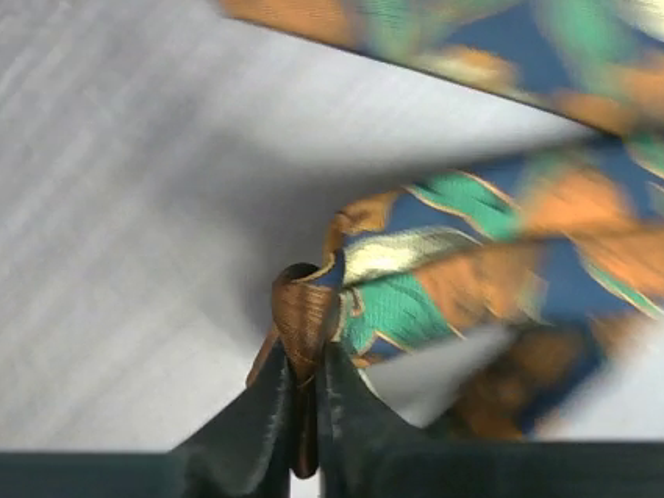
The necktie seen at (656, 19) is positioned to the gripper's right.
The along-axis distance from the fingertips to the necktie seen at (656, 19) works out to 63 millimetres.
